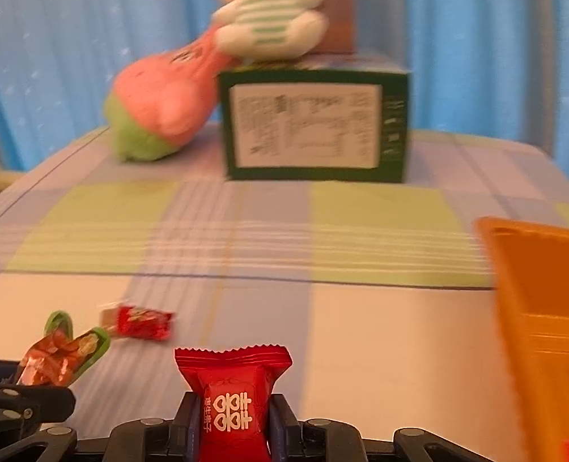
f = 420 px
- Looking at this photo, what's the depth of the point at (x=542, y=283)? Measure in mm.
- 278 mm
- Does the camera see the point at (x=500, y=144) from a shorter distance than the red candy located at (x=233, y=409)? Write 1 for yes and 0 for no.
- 0
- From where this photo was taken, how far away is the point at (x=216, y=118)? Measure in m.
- 0.682 m
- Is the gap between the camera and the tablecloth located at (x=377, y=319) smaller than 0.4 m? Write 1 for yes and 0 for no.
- 1
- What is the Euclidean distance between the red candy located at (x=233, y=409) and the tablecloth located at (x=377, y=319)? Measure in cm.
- 18.6 cm
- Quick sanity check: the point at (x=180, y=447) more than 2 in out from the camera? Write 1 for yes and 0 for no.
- 1
